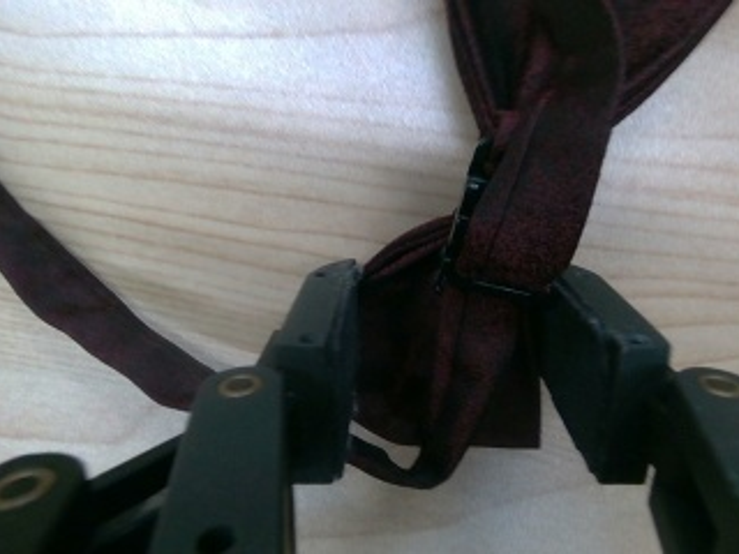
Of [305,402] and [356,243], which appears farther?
[356,243]

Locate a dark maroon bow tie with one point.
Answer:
(546, 139)

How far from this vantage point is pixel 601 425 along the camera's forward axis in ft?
0.231

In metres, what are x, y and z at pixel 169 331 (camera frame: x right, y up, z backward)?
(-0.045, -0.012, -0.118)

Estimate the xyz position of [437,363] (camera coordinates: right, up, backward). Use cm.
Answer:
(1.2, -1.5, -8.8)

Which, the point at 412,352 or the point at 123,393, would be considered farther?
the point at 123,393

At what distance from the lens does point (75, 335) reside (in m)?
0.119

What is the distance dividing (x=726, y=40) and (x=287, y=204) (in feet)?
0.321

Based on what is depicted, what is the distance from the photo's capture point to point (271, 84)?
106 mm

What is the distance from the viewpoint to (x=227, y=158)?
11.0 cm

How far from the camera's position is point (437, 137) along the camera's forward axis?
4.15 inches

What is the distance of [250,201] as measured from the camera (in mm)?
111

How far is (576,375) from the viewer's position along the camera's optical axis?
3.03 inches

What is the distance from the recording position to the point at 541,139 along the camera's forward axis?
0.255 feet

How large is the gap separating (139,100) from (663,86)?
0.109 metres

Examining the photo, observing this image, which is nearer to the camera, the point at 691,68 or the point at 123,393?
the point at 691,68

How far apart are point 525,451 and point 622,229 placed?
0.055 m

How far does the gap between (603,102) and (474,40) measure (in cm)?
2.3
